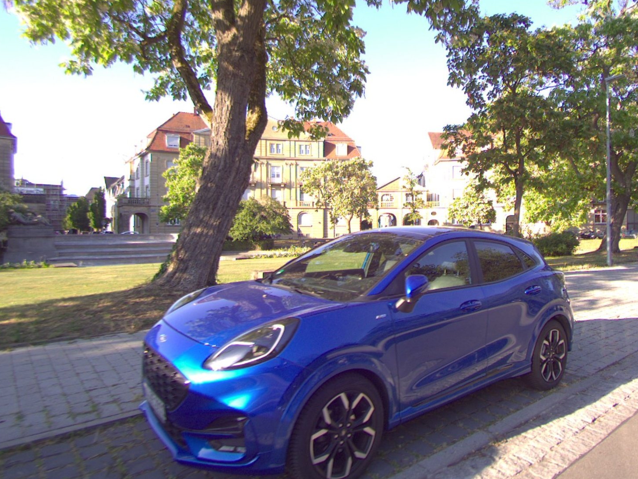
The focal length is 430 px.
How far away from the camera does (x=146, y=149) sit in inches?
2853

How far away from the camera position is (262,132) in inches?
377

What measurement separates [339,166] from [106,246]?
3011 cm

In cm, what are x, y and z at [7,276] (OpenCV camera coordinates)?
(-1488, 170, 2220)

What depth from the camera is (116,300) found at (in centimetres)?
725

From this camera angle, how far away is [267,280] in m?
3.84

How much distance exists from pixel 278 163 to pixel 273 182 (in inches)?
138

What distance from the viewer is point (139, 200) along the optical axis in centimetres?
7227

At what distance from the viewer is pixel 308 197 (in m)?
79.8

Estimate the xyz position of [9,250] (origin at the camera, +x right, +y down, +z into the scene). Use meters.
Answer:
(-25.74, 0.87, 38.54)

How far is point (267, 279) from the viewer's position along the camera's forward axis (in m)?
3.84

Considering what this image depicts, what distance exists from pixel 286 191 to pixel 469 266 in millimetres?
76081

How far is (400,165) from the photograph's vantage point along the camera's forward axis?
62.0 metres

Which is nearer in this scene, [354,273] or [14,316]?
[354,273]

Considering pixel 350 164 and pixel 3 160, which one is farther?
pixel 3 160

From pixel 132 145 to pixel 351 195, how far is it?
139 ft

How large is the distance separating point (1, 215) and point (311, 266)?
41.7 m

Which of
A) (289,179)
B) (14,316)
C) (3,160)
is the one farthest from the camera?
(289,179)

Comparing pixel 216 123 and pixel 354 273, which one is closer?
pixel 354 273

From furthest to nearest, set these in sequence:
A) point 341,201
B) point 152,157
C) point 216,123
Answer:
point 152,157 → point 341,201 → point 216,123

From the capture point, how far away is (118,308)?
6858 mm

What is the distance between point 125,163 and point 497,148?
80.4 metres

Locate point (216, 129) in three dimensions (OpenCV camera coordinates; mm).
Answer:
(-1883, -1969, 8181)
